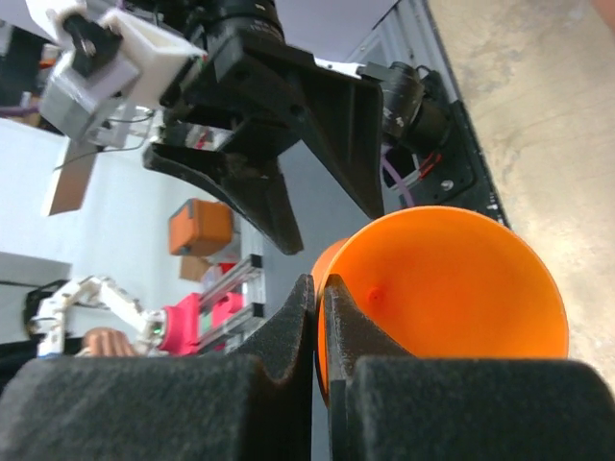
- The spot at 308,104 and the spot at 547,304: which of them is farther from the lens?
A: the spot at 547,304
B: the spot at 308,104
- B
- How far apart are the spot at 436,109 and the spot at 504,324 in real space, point to point?
A: 80.9 cm
B: 43.7 cm
C: 23.6 cm
D: 149.8 cm
- B
- Is the spot at 594,194 or the spot at 436,109 the nearer one?
A: the spot at 436,109
B: the spot at 594,194
- B
- Next, the distance between the spot at 76,46 and the spot at 436,217.
A: 38.1 cm
B: 17.8 cm
C: 81.7 cm
D: 8.3 cm
- B
- Depth reading at the spot at 436,217?
A: 14.6 cm
B: 42.7 cm
C: 25.0 cm
- A
